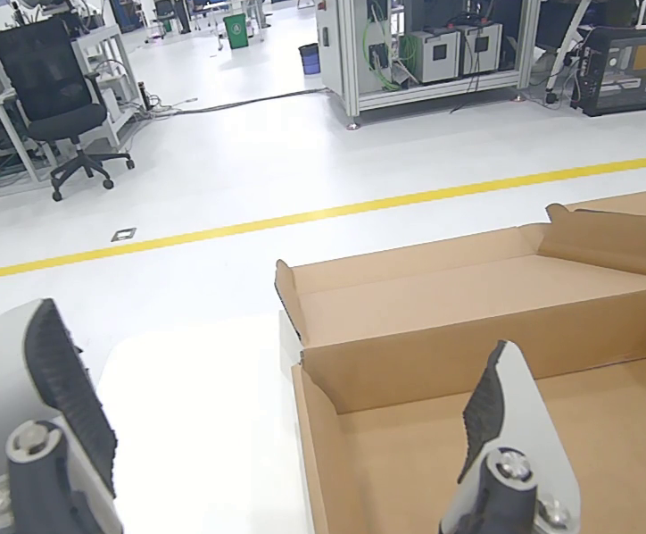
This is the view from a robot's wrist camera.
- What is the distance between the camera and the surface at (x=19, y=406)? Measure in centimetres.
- 7.6 cm
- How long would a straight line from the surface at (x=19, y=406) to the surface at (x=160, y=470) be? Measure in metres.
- 0.301 m
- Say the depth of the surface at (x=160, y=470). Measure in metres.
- 0.329 m
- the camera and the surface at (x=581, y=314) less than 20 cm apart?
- no
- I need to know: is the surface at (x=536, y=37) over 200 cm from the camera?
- yes
